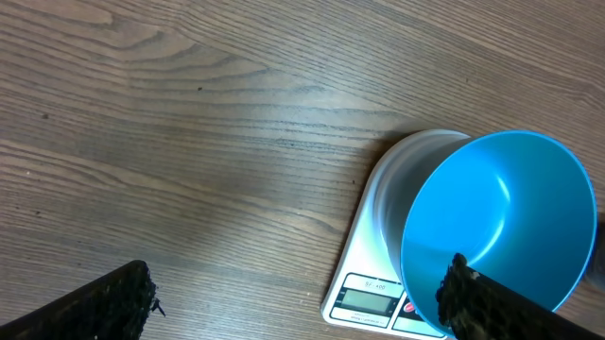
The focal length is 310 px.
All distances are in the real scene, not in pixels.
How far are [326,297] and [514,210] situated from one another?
0.656ft

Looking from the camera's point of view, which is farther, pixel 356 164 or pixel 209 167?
pixel 356 164

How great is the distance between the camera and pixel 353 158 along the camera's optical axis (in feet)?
1.000

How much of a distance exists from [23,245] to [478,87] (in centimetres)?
45.4

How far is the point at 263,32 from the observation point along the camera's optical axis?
27.2cm

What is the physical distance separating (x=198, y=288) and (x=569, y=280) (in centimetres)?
32.3

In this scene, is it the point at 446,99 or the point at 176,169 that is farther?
the point at 446,99

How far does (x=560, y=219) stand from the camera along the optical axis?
0.258m

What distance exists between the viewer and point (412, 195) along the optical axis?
0.706 ft

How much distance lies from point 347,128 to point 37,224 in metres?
0.286

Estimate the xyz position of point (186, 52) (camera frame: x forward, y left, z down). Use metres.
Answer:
(0.263, 0.100, -0.102)

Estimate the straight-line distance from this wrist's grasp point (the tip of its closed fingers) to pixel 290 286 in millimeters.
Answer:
233

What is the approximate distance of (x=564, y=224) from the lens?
25.5cm

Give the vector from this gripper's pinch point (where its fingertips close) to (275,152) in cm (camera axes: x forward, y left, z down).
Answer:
(19.4, 2.5, -5.1)

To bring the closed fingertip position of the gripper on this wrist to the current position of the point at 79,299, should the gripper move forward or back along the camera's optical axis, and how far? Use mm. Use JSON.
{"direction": "back", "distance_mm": 27}

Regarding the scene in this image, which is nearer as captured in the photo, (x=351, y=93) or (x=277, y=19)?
(x=277, y=19)

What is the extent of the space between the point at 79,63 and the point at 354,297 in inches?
12.73

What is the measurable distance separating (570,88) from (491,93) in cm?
10.3

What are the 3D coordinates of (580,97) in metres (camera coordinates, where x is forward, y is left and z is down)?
(0.346, -0.316, -0.083)

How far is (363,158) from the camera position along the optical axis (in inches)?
12.08

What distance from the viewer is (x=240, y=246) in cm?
29.6

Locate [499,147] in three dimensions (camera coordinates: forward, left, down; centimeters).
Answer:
(25.1, -16.2, -1.9)

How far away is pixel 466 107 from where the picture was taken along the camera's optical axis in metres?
0.320

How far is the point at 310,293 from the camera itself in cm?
31.7

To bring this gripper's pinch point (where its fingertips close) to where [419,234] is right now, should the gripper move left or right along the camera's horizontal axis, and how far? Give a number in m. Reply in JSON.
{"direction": "right", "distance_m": 0.110}
